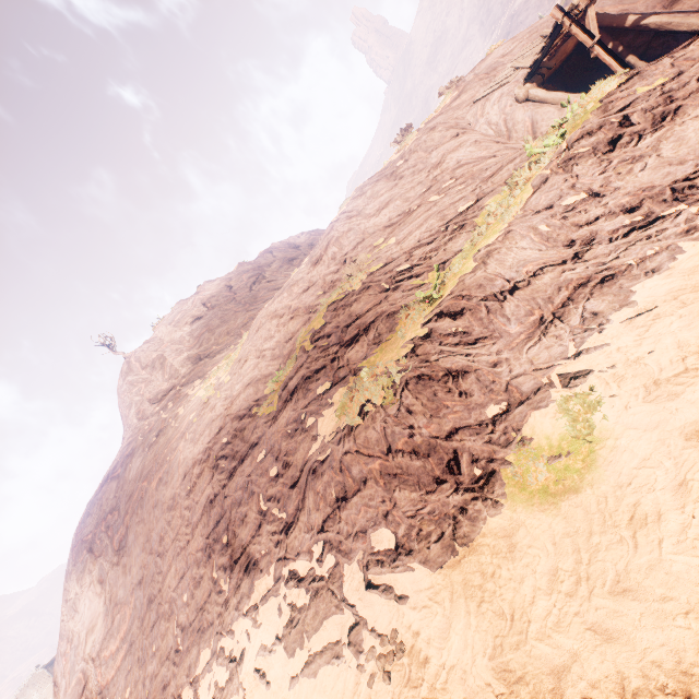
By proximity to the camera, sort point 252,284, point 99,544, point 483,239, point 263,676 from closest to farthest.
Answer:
point 263,676
point 483,239
point 99,544
point 252,284

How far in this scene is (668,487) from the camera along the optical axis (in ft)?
10.2

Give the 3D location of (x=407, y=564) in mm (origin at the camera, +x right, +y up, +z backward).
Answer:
(816, -2998, -4883)

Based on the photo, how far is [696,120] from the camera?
552 cm

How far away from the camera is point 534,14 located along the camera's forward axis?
3076 inches

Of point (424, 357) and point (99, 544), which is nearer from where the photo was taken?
point (424, 357)

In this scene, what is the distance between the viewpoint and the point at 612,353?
14.7ft

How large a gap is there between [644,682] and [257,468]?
9.25 m

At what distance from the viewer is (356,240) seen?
14.2 meters

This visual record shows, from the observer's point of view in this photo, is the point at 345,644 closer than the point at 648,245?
Yes

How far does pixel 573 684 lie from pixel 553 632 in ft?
1.26

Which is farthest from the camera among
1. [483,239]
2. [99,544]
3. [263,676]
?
[99,544]

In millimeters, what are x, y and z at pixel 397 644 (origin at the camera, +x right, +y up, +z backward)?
(561, -3487, -4125)

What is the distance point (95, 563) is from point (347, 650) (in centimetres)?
2386

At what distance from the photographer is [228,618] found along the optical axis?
8117 mm

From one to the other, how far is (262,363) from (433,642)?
38.8ft

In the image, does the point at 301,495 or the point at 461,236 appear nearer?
the point at 301,495

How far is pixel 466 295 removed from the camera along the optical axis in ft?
21.6

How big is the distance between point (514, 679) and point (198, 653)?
9.15 meters

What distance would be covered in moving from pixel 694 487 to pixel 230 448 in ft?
40.3

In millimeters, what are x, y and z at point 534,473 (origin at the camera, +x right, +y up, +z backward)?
(2317, -1552, -4375)

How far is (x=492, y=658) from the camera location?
11.1 ft

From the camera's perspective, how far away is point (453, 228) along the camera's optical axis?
9953 mm
